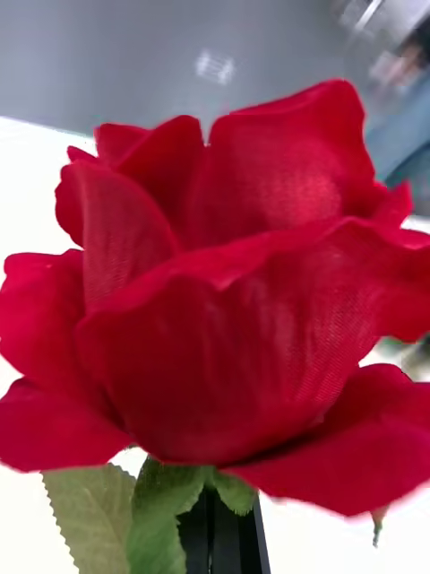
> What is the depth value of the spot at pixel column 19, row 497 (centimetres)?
26.4
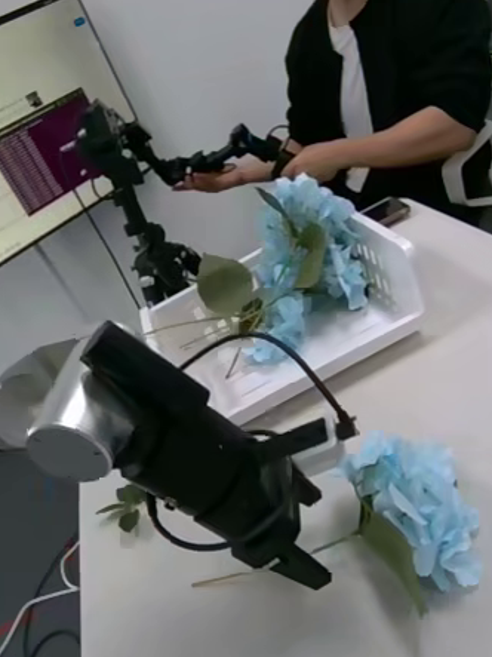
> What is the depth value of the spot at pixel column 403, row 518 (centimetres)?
49.7
